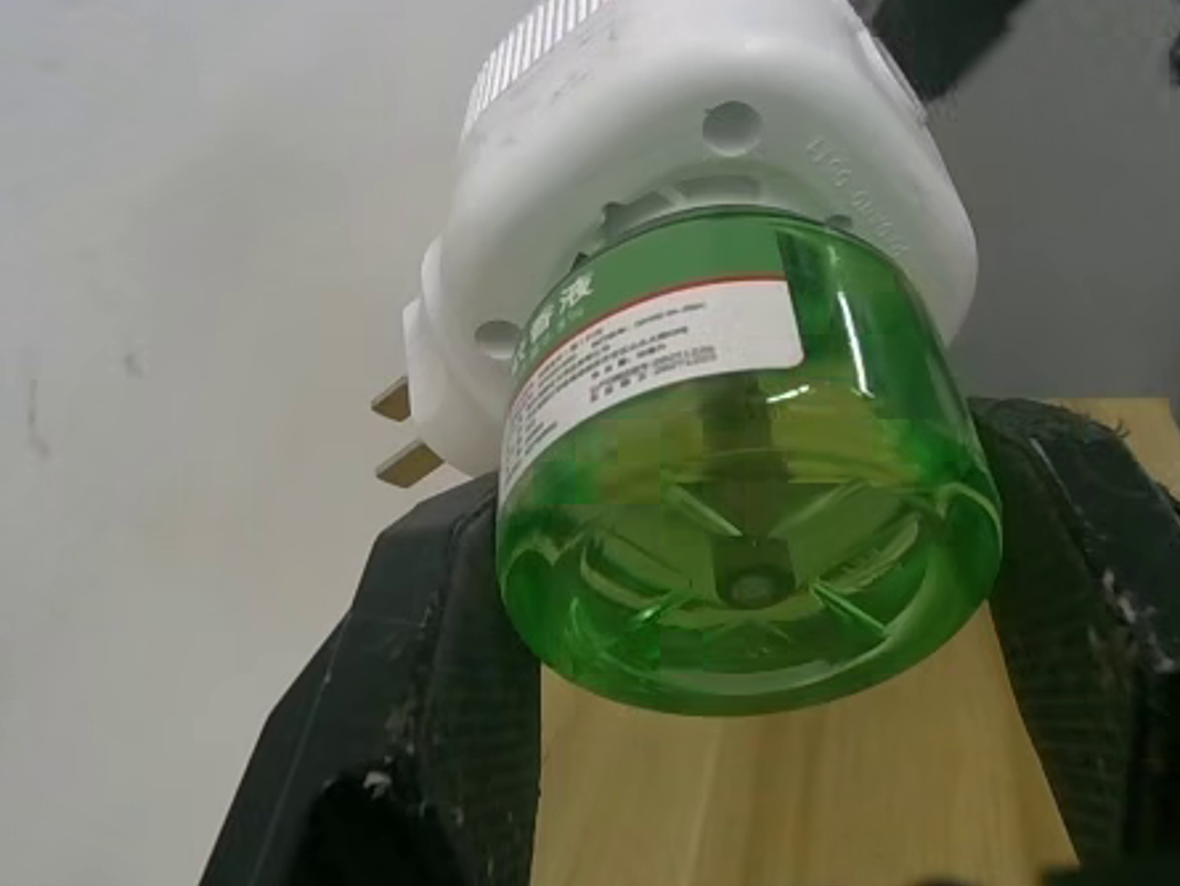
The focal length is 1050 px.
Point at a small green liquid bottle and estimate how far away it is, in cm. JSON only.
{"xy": [751, 523], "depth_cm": 8.1}
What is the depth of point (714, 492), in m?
0.08
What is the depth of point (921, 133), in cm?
10.6
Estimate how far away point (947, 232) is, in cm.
10.5
